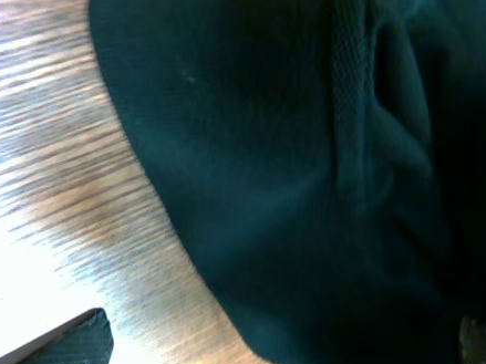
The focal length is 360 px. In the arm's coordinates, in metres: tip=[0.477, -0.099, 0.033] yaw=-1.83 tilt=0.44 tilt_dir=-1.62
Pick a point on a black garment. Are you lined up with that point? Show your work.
Black garment: at (389, 154)
Spot straight below the gripper: (237, 255)
Offset right in the picture: about 0.056 m
Offset up in the picture: about 0.035 m
Picture right, in the arm's axes = (cos(yaw), sin(yaw)) = (cos(-1.83), sin(-1.83)) = (-0.256, -0.967)
Picture up, in the arm's axes = (-sin(yaw), cos(yaw)) = (0.967, -0.256)
Move = offset right * picture right + offset up * picture up = 0.056 * (-0.256, -0.967) + 0.035 * (0.967, -0.256) = (0.020, -0.063) m
Target = tip + move = (0.477, -0.099) + (0.020, -0.063) = (0.497, -0.162) m
Distance to move = sqrt(0.020^2 + (-0.063)^2) = 0.066 m
Lined up (within 0.02 m)? 0.066 >= 0.02, so no
